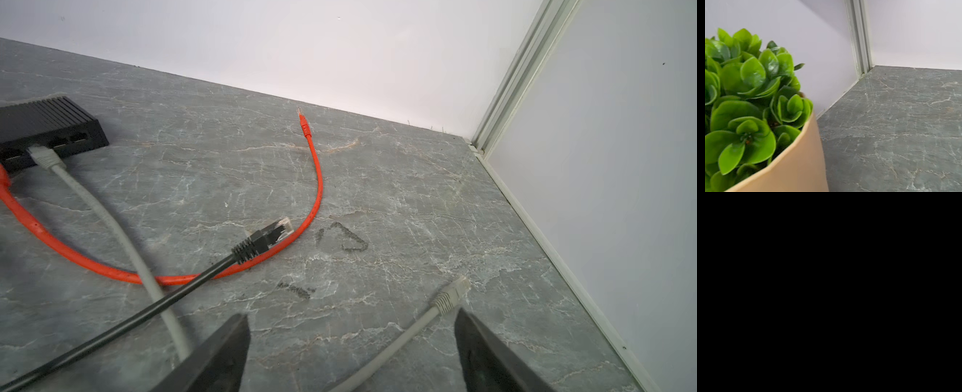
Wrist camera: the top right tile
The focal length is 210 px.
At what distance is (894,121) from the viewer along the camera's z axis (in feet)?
1.095

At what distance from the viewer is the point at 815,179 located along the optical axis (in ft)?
0.568

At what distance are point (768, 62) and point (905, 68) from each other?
1.283ft

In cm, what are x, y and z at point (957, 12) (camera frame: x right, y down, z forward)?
(26.0, -16.4, 40.7)

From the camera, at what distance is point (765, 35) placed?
0.369 metres

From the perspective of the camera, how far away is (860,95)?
43.5cm

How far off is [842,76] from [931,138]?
11.62 inches

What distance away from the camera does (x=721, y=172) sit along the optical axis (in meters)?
0.141

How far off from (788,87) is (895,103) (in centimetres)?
25.9

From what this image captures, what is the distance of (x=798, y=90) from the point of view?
6.97 inches

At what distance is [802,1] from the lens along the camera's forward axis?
41.9 cm

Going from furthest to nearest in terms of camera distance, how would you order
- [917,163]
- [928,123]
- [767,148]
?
[928,123]
[917,163]
[767,148]

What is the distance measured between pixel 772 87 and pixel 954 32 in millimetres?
427

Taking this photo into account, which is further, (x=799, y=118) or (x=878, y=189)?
(x=878, y=189)

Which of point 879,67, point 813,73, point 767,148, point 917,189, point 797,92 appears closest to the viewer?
point 767,148

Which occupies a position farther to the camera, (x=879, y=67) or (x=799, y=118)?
(x=879, y=67)

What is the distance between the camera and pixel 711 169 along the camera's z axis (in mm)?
143

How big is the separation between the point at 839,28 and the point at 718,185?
0.428 meters

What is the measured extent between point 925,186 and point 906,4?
1.263 ft

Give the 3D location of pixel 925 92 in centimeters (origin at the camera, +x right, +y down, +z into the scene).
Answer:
(18.1, -0.7, 38.4)

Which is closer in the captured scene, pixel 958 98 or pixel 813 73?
pixel 958 98

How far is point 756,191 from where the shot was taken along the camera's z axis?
128 millimetres

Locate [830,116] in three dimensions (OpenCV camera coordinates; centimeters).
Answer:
(-0.2, 3.6, 39.6)
